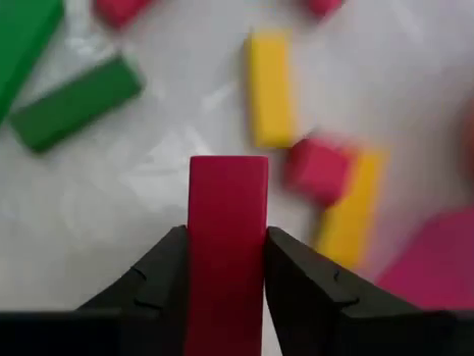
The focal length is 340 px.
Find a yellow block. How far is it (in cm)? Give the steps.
Position in the image: (268, 50)
Edge pixels: (250, 91), (290, 88)
Apparent size = sqrt((290 - 250)^2 + (91 - 88)^2) = 40 px
Actual size: about 2.5 cm
Depth = focal length * actual size / apparent size = 340 * 2.5 / 40 = 21.2 cm
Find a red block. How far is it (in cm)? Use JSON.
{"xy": [227, 200], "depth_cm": 9.9}
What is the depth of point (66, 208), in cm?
19.0
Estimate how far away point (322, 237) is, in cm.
19.1
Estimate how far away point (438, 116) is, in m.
0.235
